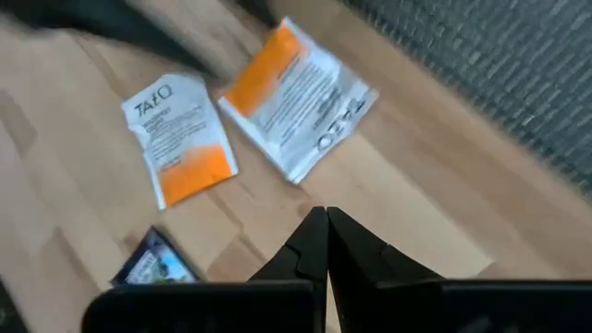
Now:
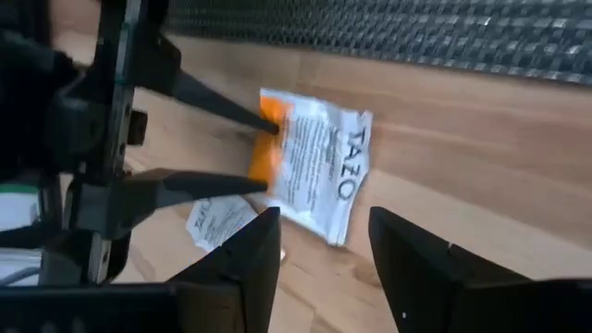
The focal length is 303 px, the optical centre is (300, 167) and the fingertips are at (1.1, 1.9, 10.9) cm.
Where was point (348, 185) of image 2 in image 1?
[326, 140]
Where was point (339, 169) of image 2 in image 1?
[328, 124]
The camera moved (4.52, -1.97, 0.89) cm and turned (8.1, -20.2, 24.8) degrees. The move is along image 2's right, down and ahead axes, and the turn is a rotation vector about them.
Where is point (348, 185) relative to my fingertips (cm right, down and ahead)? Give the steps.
Match in image 1: (326, 140)
Lens distortion: small
Without the rotation = (326, 140) rotated by (-8.1, 20.2, -24.8) degrees = (432, 148)
Parallax in x = 432 - 348 = 84 px
Pixels from centre = 432 - 300 = 132 px
Depth = (focal length * move right - pixels from centre * move ahead) / parallax = (303 * 4.52 - 132 * 0.89) / 84 = (1369.56 - 117.48) / 84 = 1252.08 / 84 = 14.9 cm
Right of the camera = (x - centre x) * depth / focal length = (348 - 300) * 14.9 / 303 = 2.4 cm
Down from the camera = (y - centre y) * depth / focal length = (185 - 167) * 14.9 / 303 = 0.9 cm
From the fingertips = (right, down, depth) - fingertips = (2.4, 0.9, 14.9) - (1.1, 1.9, 10.9) = (1.3, -1.0, 4.0) cm
If I closed now, would that point be between the fingertips? no
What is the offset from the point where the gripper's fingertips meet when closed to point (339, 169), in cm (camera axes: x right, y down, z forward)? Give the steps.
Match in image 1: (328, 124)
Lens distortion: small
Without the rotation = (328, 124) rotated by (-8.1, 20.2, -24.8) degrees = (426, 132)
Parallax in x = 426 - 339 = 87 px
Pixels from centre = 426 - 300 = 126 px
Depth = (focal length * move right - pixels from centre * move ahead) / parallax = (303 * 4.52 - 126 * 0.89) / 87 = (1369.56 - 112.14) / 87 = 1257.42 / 87 = 14.5 cm
Right of the camera = (x - centre x) * depth / focal length = (339 - 300) * 14.5 / 303 = 1.9 cm
Down from the camera = (y - centre y) * depth / focal length = (169 - 167) * 14.5 / 303 = 0.1 cm
From the fingertips = (right, down, depth) - fingertips = (1.9, 0.1, 14.5) - (1.1, 1.9, 10.9) = (0.8, -1.8, 3.6) cm
If I closed now, would that point be between the fingertips? no
